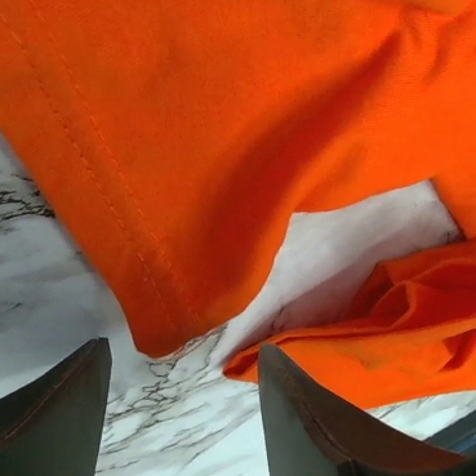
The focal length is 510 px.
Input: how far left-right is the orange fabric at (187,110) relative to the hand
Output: 0.1 inches to the right.
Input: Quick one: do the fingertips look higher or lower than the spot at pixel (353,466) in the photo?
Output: Higher.
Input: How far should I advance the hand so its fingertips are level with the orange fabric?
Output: ~0.8 inches.
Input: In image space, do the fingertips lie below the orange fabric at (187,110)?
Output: Yes.
